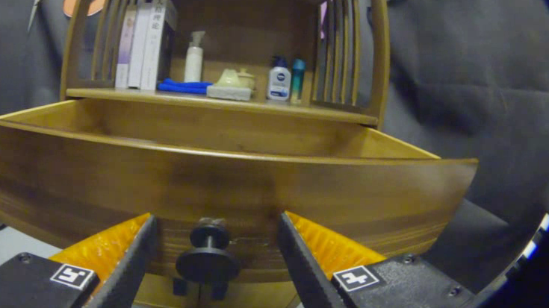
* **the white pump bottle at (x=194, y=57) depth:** 554 mm
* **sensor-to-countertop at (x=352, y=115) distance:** 385 mm
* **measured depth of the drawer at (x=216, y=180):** 129 mm
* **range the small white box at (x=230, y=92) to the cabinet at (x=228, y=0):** 457 mm
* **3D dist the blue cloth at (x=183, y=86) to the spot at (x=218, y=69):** 181 mm
